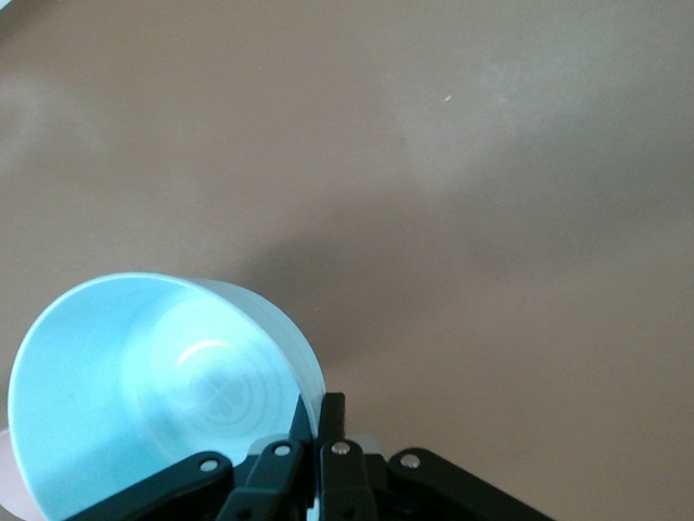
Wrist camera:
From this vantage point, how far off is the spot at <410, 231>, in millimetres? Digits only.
381

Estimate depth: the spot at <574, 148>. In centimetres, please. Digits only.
34.2

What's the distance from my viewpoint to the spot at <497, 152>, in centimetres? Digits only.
35.3

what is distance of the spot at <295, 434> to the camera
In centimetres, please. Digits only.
12.8

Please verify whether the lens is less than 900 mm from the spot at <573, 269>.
Yes.

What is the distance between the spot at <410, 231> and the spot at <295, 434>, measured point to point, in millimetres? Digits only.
275

